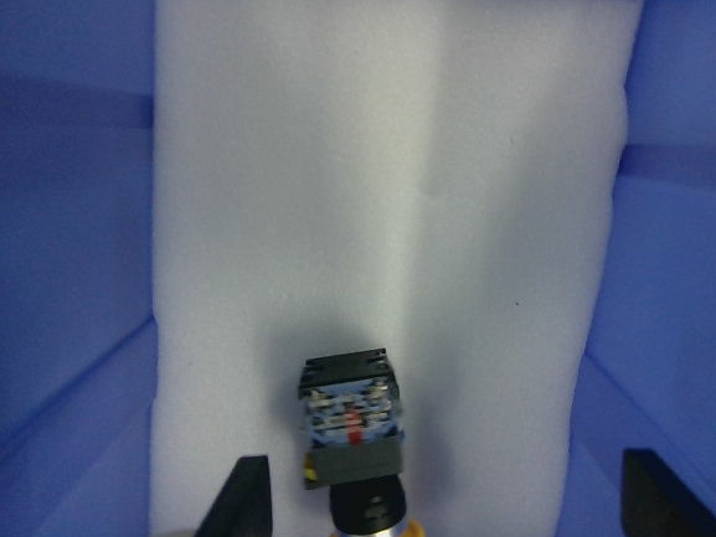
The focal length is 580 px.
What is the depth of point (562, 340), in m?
0.253
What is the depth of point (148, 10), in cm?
21.3
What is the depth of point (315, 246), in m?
0.241
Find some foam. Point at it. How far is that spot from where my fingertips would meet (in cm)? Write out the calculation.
Where the fingertips would meet: at (442, 464), depth ≈ 16.0 cm
Foam: at (390, 139), depth ≈ 23.3 cm
Forward = object depth − fingertip depth = 23.3 − 16.0 = 7.3 cm
Right of the fingertips ≈ -1.6 cm
Down from the fingertips ≈ -10.5 cm
Straight-line distance = √(forward² + right² + down²) = √(7.3² + (-1.6)² + (-10.5)²) = 12.9 cm
